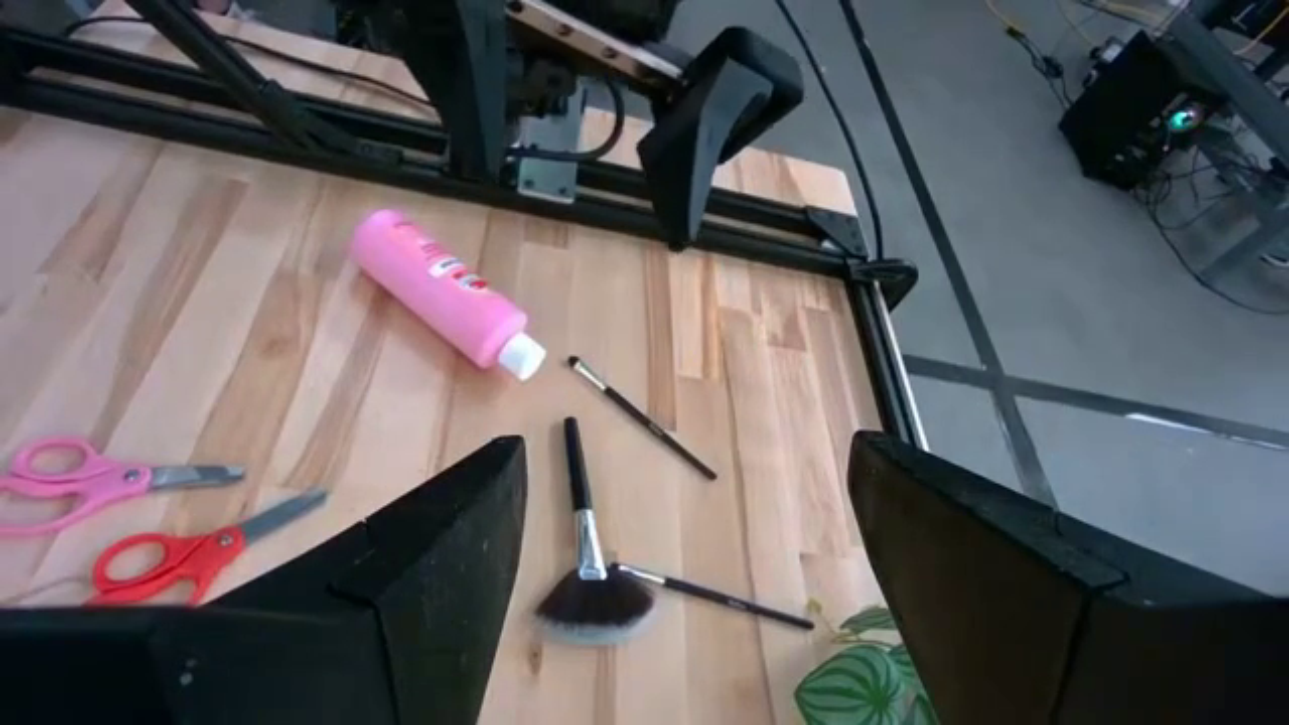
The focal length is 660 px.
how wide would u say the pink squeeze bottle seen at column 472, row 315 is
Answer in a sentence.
The physical width of the pink squeeze bottle seen at column 472, row 315 comes out to 46 mm.
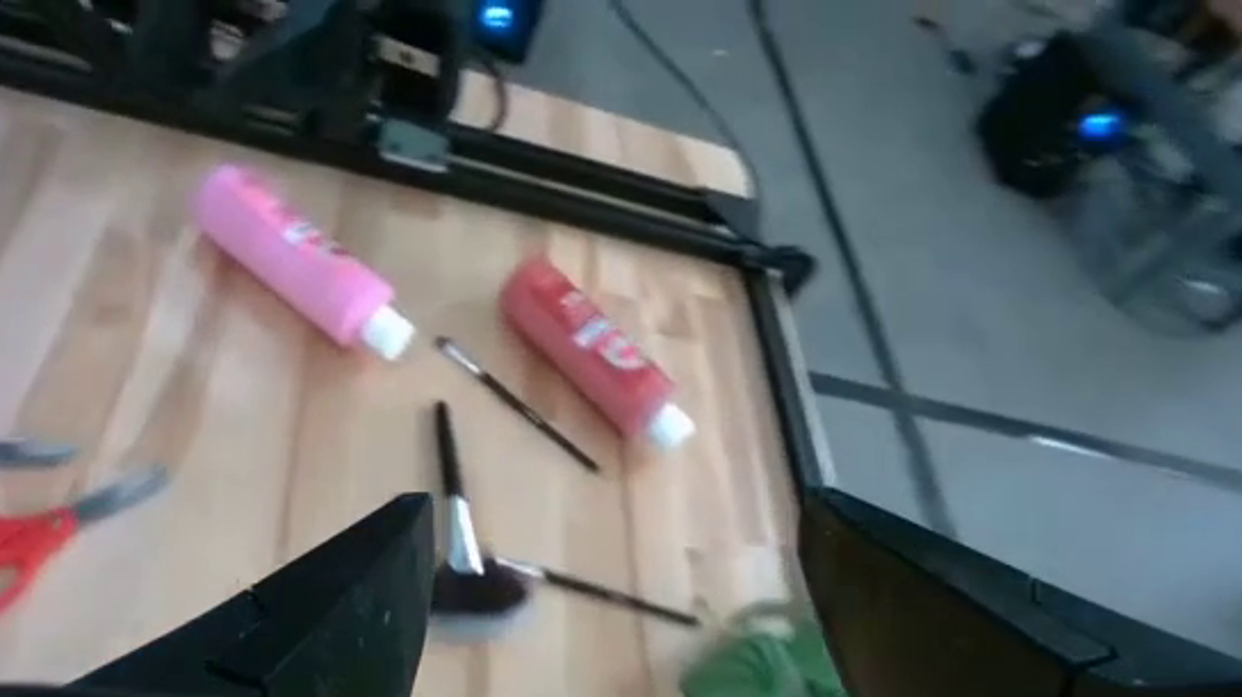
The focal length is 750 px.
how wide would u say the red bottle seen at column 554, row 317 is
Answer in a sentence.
The physical width of the red bottle seen at column 554, row 317 comes out to 47 mm.
